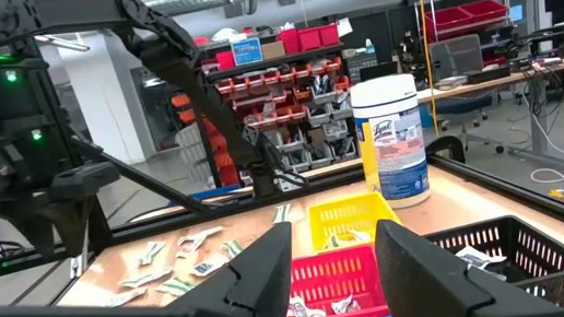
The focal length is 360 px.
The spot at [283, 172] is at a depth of 78 centimeters.
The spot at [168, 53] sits 55 centimeters from the camera.
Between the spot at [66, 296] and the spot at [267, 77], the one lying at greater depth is the spot at [267, 77].
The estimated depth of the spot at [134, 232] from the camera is 75 centimeters.
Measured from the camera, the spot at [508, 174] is 247 centimeters away.
